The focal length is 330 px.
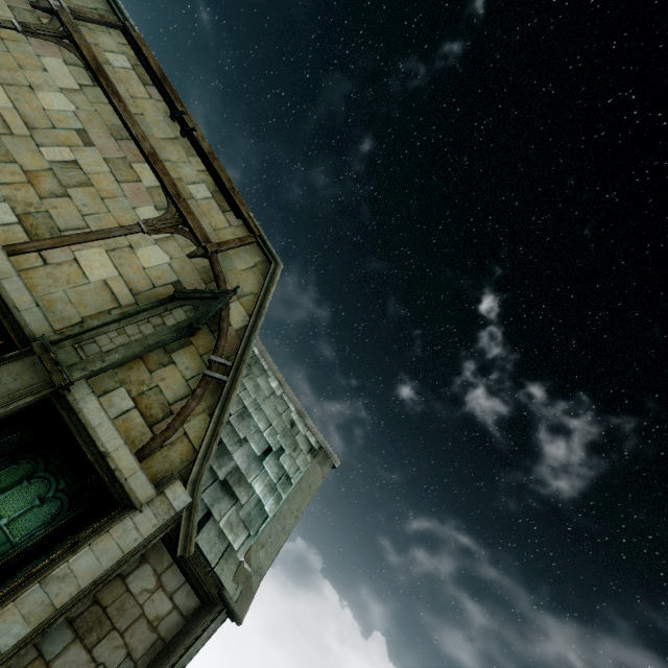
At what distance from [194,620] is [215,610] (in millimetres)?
388

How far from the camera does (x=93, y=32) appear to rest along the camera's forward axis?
31.5 ft

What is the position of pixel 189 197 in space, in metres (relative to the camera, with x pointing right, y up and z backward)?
(-4.14, 3.90, -9.55)

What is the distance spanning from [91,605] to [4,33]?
1275 cm

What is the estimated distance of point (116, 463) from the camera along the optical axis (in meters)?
6.22

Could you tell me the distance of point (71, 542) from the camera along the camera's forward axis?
19.5ft

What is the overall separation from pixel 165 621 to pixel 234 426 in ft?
13.3

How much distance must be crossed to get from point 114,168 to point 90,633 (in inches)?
387

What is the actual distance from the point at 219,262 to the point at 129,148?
382 cm

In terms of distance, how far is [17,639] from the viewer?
480 cm

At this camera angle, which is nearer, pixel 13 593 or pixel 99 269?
pixel 13 593

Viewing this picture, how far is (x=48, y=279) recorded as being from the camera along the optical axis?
22.4 ft

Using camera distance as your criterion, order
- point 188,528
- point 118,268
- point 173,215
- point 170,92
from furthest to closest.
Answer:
point 170,92
point 173,215
point 118,268
point 188,528

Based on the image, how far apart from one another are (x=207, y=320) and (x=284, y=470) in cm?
491

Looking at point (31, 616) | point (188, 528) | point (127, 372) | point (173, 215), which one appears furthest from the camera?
point (173, 215)

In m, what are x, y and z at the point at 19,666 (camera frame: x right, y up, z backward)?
(-4.79, -5.06, -5.08)

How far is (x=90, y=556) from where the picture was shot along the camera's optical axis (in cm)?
554

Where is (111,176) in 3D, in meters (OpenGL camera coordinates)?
(-5.60, 3.95, -8.40)

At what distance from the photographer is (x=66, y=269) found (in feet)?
23.3

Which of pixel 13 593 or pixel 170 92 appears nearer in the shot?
pixel 13 593

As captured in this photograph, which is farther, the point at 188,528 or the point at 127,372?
the point at 127,372

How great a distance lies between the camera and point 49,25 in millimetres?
8844

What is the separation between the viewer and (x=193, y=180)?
9859mm
